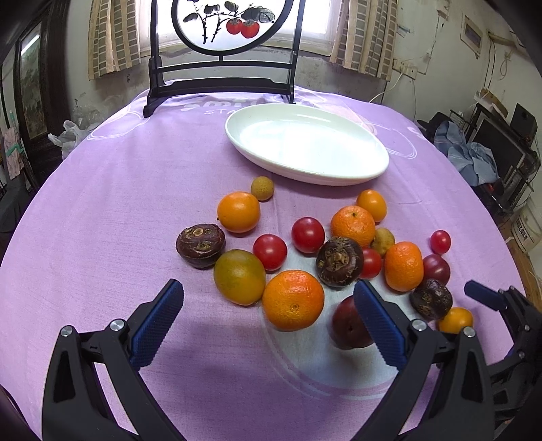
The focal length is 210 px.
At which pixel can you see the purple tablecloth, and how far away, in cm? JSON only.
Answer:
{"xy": [102, 204], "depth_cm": 19.5}

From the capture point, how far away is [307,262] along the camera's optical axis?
0.18 metres

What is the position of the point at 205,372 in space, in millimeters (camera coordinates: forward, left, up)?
(112, 43, -102)

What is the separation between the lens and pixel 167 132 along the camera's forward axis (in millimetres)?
308

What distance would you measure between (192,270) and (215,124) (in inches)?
10.84

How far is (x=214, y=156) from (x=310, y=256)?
7.42 inches

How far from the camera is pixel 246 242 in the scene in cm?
18.9

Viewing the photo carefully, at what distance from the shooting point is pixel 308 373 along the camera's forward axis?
0.12 metres

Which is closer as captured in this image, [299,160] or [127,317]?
[127,317]

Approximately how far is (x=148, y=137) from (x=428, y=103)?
153.4 centimetres

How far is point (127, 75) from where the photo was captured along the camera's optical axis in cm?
75.3

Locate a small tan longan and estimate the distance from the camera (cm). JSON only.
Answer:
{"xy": [263, 188], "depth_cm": 21.4}

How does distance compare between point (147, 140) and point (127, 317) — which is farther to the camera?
point (147, 140)

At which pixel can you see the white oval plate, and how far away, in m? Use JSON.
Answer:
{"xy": [307, 146], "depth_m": 0.308}

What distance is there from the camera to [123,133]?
30.7cm

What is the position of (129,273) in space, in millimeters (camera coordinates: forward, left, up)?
(151, 122, -45)

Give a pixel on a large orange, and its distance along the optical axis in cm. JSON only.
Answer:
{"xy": [293, 300], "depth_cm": 12.7}

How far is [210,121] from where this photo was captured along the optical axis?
342 mm

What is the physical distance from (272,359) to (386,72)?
3.857 ft

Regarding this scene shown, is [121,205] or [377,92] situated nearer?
[121,205]

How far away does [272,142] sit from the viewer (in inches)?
11.87
